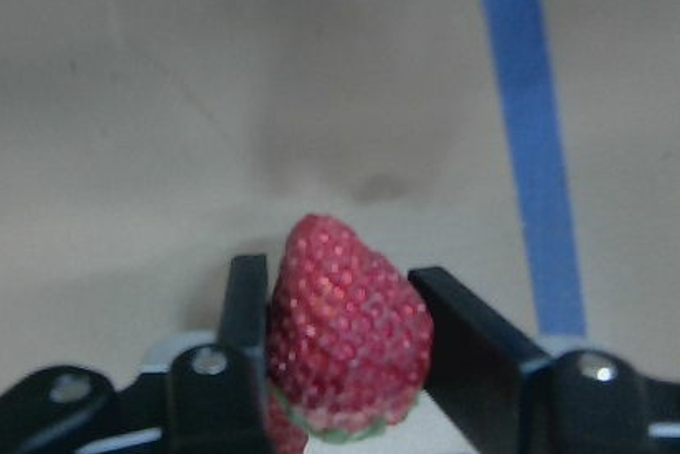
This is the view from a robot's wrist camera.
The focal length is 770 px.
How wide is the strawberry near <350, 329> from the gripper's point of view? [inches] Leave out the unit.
1.1
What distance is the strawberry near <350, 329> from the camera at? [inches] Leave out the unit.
5.1
